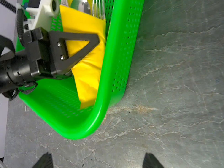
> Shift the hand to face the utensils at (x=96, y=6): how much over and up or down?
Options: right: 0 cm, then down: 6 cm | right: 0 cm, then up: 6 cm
right: 0 cm, then up: 6 cm
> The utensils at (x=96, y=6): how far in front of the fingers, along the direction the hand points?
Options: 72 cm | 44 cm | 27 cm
27 cm
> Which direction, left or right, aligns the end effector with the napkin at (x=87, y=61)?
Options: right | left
left
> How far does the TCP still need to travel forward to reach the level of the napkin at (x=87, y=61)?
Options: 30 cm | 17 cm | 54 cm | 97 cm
17 cm
